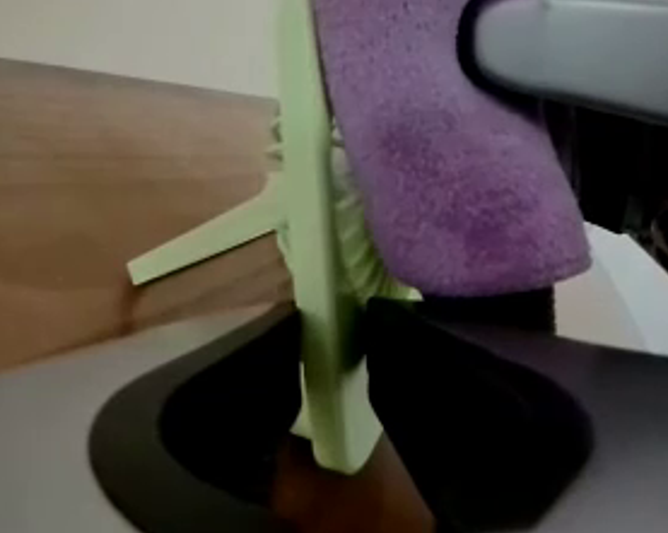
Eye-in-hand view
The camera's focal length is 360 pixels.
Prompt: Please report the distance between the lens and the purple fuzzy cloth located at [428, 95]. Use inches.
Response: Around 3.0 inches.

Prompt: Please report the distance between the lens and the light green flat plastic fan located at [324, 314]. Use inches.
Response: Around 4.3 inches.

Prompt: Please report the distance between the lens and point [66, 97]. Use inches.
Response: Around 8.9 inches.

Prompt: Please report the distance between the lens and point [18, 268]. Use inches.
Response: Around 4.9 inches.

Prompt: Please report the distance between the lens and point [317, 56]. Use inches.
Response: Around 3.2 inches.

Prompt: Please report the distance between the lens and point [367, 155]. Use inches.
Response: Around 3.2 inches.

